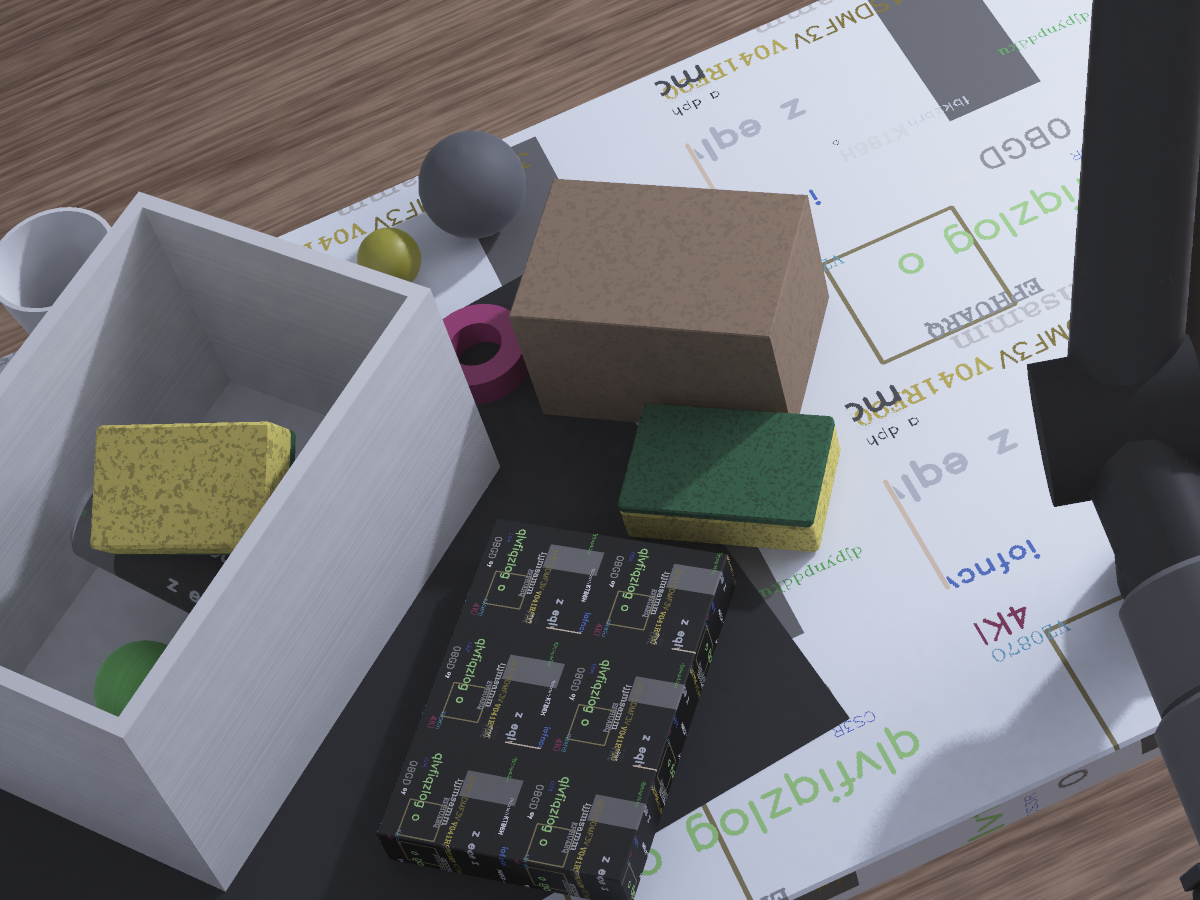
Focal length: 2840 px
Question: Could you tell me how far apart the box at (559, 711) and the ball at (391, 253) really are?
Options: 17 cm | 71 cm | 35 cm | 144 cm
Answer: 35 cm

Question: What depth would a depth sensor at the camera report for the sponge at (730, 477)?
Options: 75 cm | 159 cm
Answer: 159 cm

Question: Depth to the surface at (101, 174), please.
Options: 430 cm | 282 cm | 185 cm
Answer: 282 cm

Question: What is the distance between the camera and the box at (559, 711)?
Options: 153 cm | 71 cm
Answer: 153 cm

